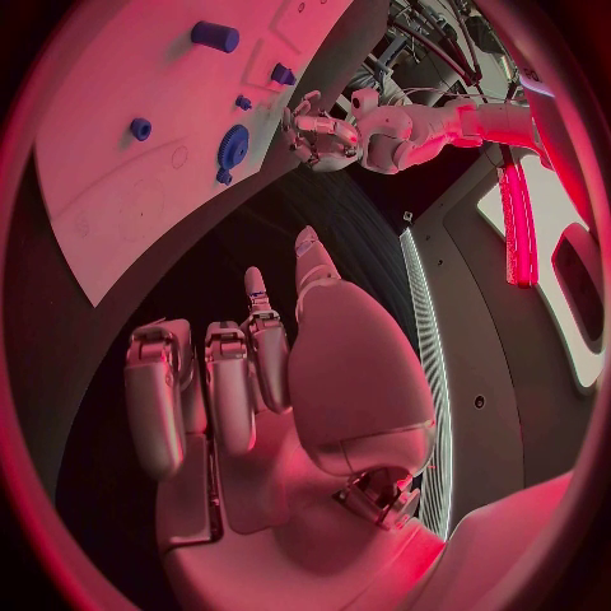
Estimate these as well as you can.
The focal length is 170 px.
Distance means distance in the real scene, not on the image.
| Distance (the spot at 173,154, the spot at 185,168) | 29 mm |
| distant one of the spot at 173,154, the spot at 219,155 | the spot at 219,155 |
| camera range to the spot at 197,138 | 147 mm |
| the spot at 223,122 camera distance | 163 mm |
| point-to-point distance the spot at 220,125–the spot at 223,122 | 5 mm |
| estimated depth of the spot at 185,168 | 159 mm |
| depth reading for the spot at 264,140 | 271 mm |
